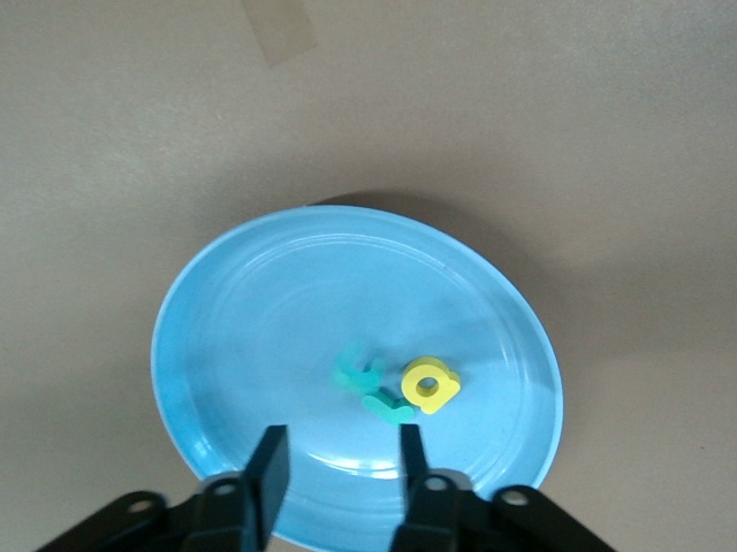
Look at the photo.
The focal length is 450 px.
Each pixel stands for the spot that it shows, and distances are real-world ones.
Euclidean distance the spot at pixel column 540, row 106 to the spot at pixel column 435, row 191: 52 mm
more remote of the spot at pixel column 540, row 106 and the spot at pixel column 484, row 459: the spot at pixel column 484, row 459
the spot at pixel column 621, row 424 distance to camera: 217 mm
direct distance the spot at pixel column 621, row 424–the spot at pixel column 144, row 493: 209 mm
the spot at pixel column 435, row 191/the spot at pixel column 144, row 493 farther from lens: the spot at pixel column 435, row 191
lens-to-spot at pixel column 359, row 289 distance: 207 mm
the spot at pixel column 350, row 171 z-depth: 194 mm
